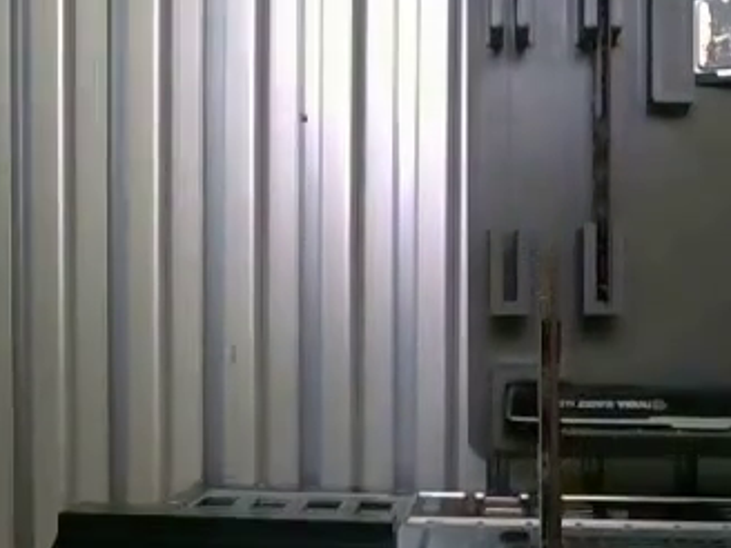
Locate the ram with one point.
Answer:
(544, 428)

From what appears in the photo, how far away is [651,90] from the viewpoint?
0.341 metres

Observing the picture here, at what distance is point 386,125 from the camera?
0.370 meters

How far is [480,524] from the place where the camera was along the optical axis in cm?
30.5

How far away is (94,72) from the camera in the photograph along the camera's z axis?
0.385m

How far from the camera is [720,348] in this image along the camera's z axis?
0.340 meters

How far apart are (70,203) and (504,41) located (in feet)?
0.624

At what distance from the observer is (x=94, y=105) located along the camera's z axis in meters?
0.385

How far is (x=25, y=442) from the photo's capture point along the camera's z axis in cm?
38.2

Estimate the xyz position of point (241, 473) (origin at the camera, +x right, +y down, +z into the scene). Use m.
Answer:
(-0.051, 0.083, 0.369)

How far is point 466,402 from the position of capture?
1.181 feet

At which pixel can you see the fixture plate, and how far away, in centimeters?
(665, 179), 34.6 centimeters

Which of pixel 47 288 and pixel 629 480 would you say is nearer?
pixel 629 480

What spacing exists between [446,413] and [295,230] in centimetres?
9.8

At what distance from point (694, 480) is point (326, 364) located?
16.0 centimetres

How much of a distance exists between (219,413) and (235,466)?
23 millimetres

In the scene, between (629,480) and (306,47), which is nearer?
(629,480)

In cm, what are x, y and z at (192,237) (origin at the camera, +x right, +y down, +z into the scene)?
(-7.0, -1.4, 37.7)
